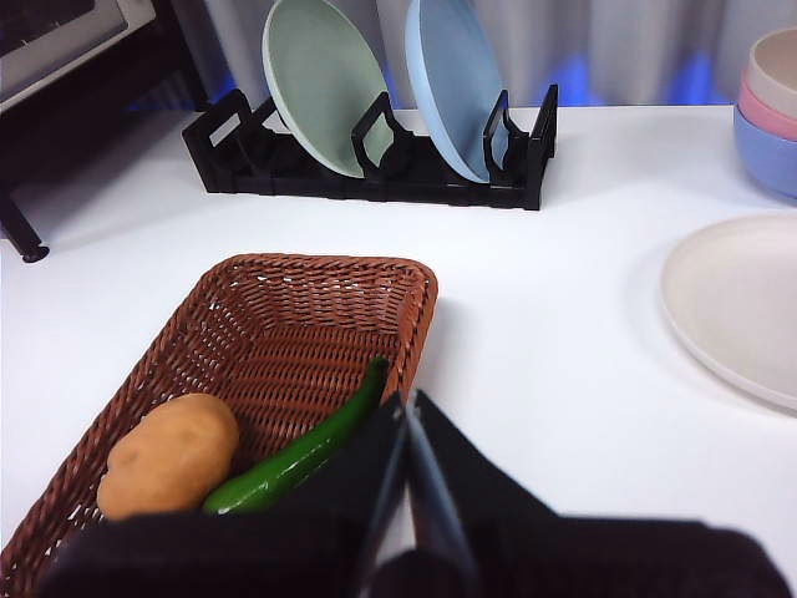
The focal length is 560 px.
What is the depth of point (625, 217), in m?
0.558
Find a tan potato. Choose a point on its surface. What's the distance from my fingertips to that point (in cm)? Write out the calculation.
Where the fingertips would meet: at (407, 405), depth ~ 13.4 cm
Tan potato: at (172, 457), depth ~ 33.3 cm
Ahead = object depth - fingertip depth = 33.3 - 13.4 = 19.9 cm
Right of the fingertips ~ -13.9 cm
Down from the fingertips ~ 6.9 cm
Straight-line distance = sqrt(ahead**2 + right**2 + down**2) = sqrt(19.9**2 + (-13.9)**2 + 6.9**2) = 25.2 cm
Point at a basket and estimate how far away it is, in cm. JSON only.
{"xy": [275, 333], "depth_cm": 48.7}
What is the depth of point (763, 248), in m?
0.473
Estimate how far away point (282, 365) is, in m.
0.455
